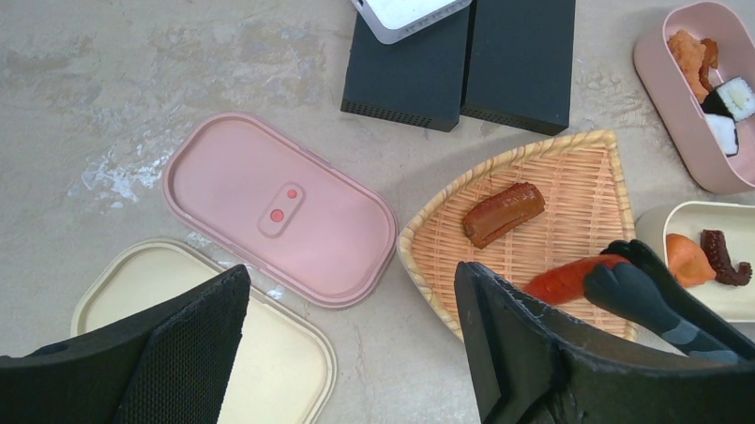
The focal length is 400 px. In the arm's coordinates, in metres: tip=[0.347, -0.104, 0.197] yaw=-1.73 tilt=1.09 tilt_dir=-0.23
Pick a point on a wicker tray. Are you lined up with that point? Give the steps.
Wicker tray: at (568, 165)
Spot straight below the gripper: (335, 285)
Offset right in the picture ≈ 0.200 m
Offset up in the picture ≈ 0.104 m
Picture right, in the arm's axes = (cos(yaw), sin(yaw)) = (cos(-1.73), sin(-1.73)) = (-0.159, -0.987)
Picture up, in the arm's axes = (-sin(yaw), cos(yaw)) = (0.987, -0.159)
Move = offset right · picture right + offset up · picture up = 0.200 · (-0.159, -0.987) + 0.104 · (0.987, -0.159) = (0.071, -0.214) m
Goal = tip + move = (0.347, -0.104) + (0.071, -0.214) = (0.418, -0.318) m
Length of the move = √(0.071² + (-0.214)²) = 0.225 m
Lined up (within 0.02 m)? 0.225 ≥ 0.02, so no
